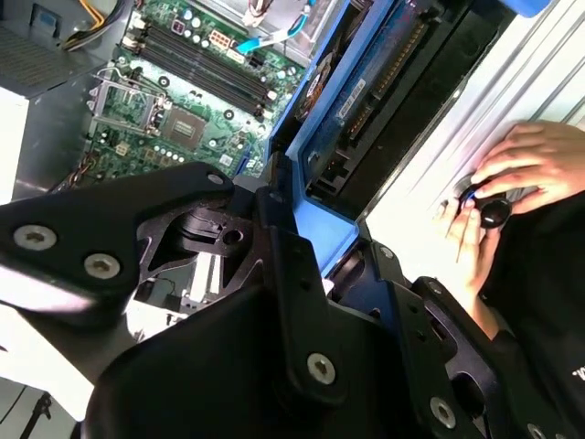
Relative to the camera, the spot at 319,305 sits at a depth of 79 millimeters.
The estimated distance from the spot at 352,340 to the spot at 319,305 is 13 millimeters.
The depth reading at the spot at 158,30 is 350 millimeters.
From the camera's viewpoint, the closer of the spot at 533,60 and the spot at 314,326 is the spot at 314,326.
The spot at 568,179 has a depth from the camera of 416 millimeters.
